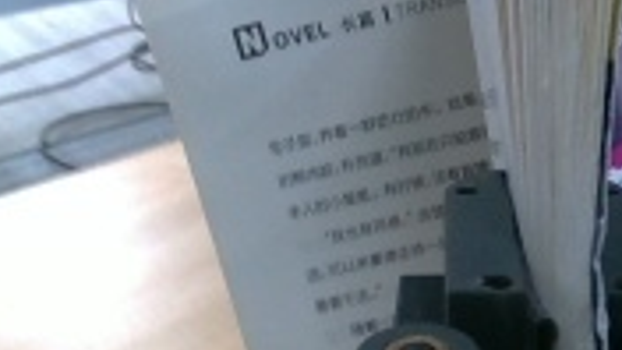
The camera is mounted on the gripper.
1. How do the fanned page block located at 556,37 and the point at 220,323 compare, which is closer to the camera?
Out of the fanned page block located at 556,37 and the point at 220,323, closest to the camera is the fanned page block located at 556,37.
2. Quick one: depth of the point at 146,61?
The distance between the lens and the point at 146,61 is 2235 millimetres.
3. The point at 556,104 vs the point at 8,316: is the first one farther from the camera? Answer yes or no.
No
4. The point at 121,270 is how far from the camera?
The estimated depth of the point at 121,270 from the camera is 415 millimetres.
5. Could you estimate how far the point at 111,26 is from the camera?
As far as I can tell, the point at 111,26 is 2441 millimetres from the camera.
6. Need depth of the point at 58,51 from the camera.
The point at 58,51 is at a depth of 2300 millimetres.
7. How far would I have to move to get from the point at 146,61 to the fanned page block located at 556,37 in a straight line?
In the real scene, the point at 146,61 and the fanned page block located at 556,37 are separated by 2218 millimetres, point to point.
